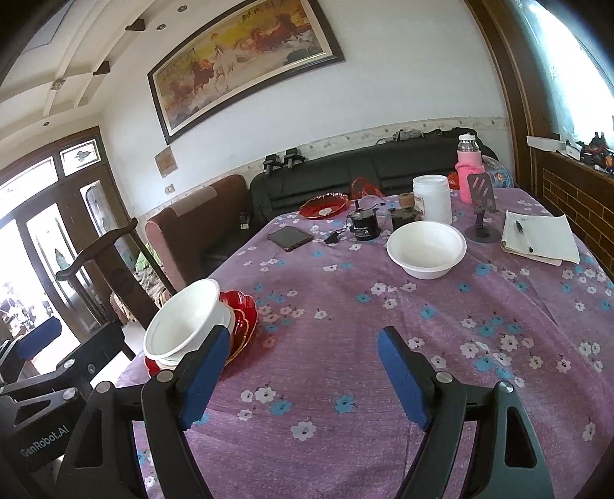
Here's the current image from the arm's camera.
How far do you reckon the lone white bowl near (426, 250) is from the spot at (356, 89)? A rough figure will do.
Roughly 1597 mm
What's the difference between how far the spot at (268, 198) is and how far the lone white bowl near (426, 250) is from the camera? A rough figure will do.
Roughly 1363 mm
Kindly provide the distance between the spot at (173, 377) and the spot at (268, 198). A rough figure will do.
Roughly 1768 mm
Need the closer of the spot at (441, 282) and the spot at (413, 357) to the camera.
The spot at (413, 357)
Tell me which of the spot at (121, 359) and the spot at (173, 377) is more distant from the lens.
The spot at (121, 359)
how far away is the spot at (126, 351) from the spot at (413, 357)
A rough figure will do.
Roughly 907 mm
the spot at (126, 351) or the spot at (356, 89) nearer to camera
The spot at (126, 351)
